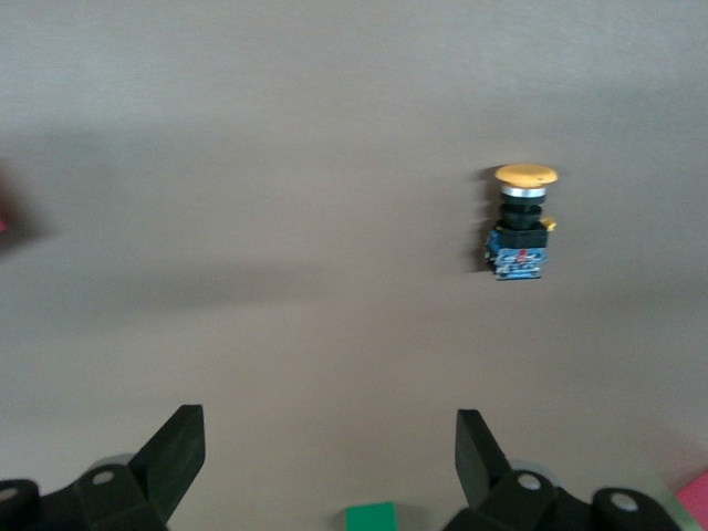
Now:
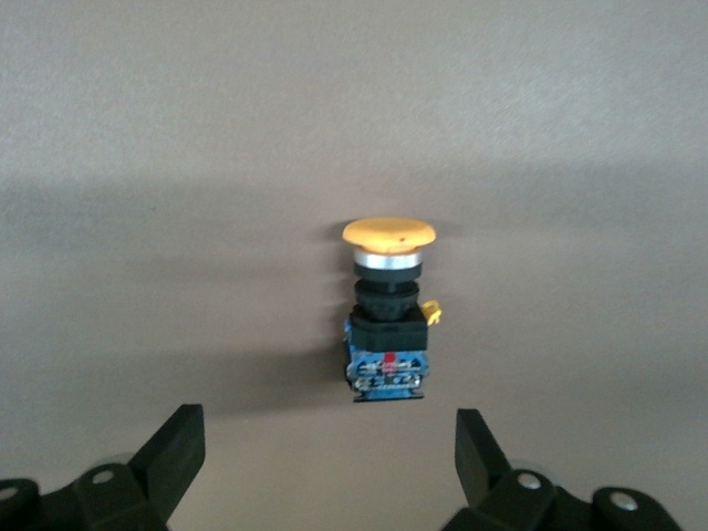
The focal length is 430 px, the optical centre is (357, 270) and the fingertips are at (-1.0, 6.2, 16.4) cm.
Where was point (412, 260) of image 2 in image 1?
[541, 192]
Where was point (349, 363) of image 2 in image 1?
[497, 256]
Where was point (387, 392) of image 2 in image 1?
[519, 274]
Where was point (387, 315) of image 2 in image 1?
[522, 226]
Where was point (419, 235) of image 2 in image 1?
[547, 176]
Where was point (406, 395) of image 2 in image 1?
[530, 276]
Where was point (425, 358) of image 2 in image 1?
[544, 253]
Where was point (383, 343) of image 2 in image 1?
[519, 243]
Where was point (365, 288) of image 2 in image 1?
[508, 208]
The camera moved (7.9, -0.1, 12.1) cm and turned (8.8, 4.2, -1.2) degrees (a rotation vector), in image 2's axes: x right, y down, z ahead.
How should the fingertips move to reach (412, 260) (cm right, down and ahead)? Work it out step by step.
Match in image 1: (541, 192)
Lens distortion: small
With the camera's turn undone = (541, 192) rotated by (-8.8, -4.2, 1.2) degrees = (503, 263)
Disparity in x = 503 - 412 = 91 px
Pixels from centre = 503 - 357 = 146 px
Depth = (focal length * move right - pixels from centre * move ahead) / disparity = (430 * 7.9 - 146 * 12.1) / 91 = (3397 - 1766.6) / 91 = 1630.4 / 91 = 17.9 cm
Right of the camera = (x - centre x) * depth / focal length = (412 - 357) * 17.9 / 430 = 2.3 cm
Down from the camera = (y - centre y) * depth / focal length = (260 - 270) * 17.9 / 430 = -0.4 cm
Offset = (right, down, depth) - fingertips = (2.3, -0.4, 17.9) - (-1.0, 6.2, 16.4) = (3.3, -6.6, 1.5) cm
If I closed now, would that point be between the fingertips? no
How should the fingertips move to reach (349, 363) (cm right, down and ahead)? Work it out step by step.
Match in image 1: (497, 256)
Lens distortion: small
With the camera's turn undone = (497, 256) rotated by (-8.8, -4.2, 1.2) degrees = (463, 325)
Disparity in x = 463 - 349 = 114 px
Pixels from centre = 463 - 357 = 106 px
Depth = (focal length * move right - pixels from centre * move ahead) / disparity = (430 * 7.9 - 106 * 12.1) / 114 = (3397 - 1282.6) / 114 = 2114.4 / 114 = 18.5 cm
Right of the camera = (x - centre x) * depth / focal length = (349 - 357) * 18.5 / 430 = -0.3 cm
Down from the camera = (y - centre y) * depth / focal length = (363 - 270) * 18.5 / 430 = 4.0 cm
Offset = (right, down, depth) - fingertips = (-0.3, 4.0, 18.5) - (-1.0, 6.2, 16.4) = (0.7, -2.2, 2.1) cm
If I closed now, would that point be between the fingertips? no
